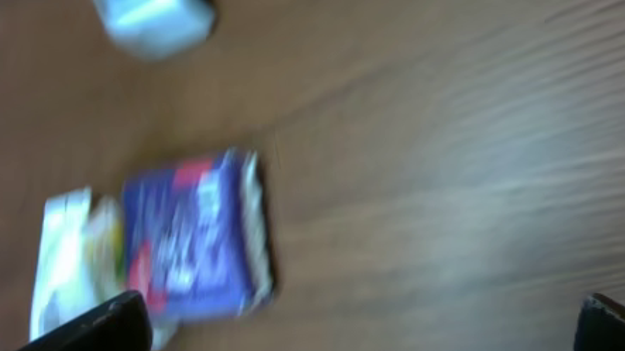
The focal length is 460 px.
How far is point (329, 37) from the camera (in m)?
0.43
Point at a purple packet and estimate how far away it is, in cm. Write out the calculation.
Position in the image: (196, 250)
Edge pixels: (185, 162), (204, 318)
Apparent size = √((204 − 185)² + (318 − 162)²) = 157 px
Actual size ≈ 13.4 cm
Distance from the camera = focal length × actual size ÷ apparent size = 460 × 13.4 ÷ 157 = 39.3 cm
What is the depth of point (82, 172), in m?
0.53
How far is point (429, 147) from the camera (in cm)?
38.6
